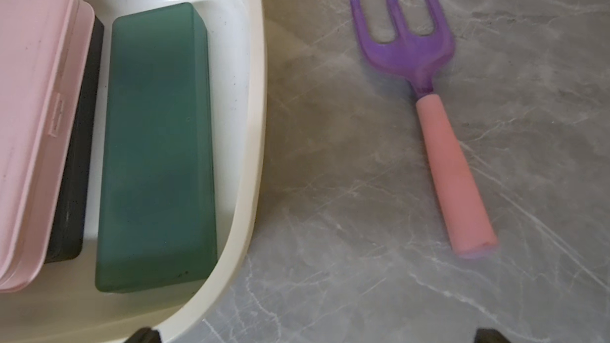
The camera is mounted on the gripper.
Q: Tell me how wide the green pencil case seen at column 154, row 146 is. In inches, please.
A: 3.0 inches
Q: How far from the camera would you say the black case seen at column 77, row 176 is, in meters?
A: 0.245 meters
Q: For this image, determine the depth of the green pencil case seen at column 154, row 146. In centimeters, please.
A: 23.2 centimeters
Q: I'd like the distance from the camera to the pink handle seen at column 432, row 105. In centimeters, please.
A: 23.5 centimeters
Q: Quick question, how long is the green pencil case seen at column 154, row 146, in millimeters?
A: 198 millimeters
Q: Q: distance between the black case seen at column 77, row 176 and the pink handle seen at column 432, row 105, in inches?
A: 10.3 inches
